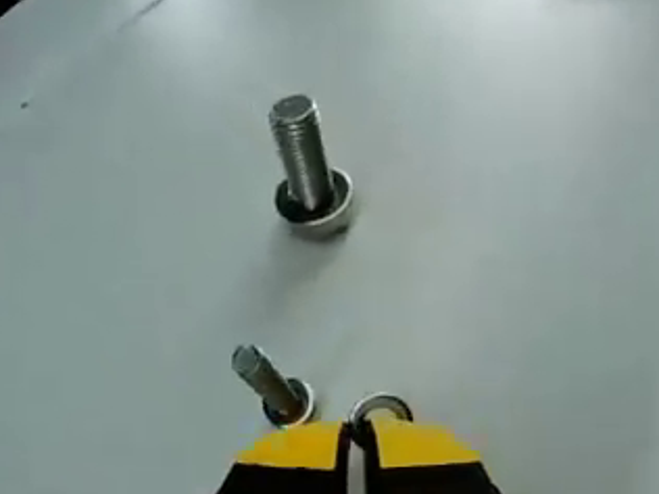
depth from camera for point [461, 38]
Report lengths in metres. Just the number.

0.302

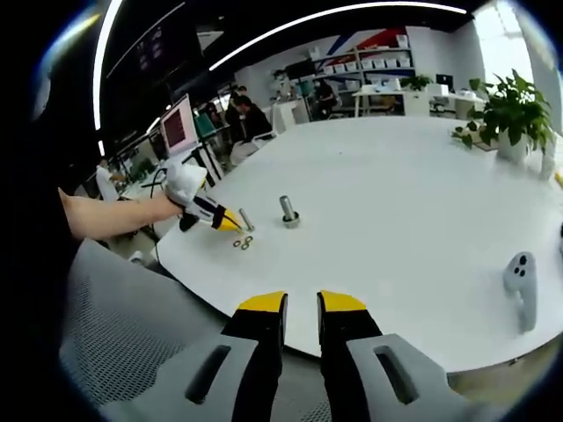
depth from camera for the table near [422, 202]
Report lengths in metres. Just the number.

0.330

